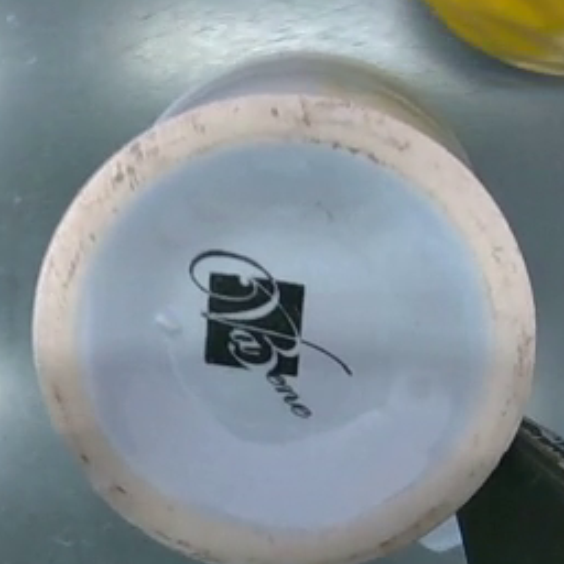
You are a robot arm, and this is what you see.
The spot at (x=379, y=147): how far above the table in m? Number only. 0.104
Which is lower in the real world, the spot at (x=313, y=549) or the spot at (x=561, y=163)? spot at (x=561, y=163)
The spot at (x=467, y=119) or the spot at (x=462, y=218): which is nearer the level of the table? spot at (x=467, y=119)
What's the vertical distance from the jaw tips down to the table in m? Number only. 0.065
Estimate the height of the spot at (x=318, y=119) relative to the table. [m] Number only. 0.104
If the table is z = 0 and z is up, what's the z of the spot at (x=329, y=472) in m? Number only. 0.101
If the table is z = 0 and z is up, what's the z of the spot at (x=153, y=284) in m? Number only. 0.101
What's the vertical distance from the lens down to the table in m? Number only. 0.206
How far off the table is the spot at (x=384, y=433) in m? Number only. 0.101
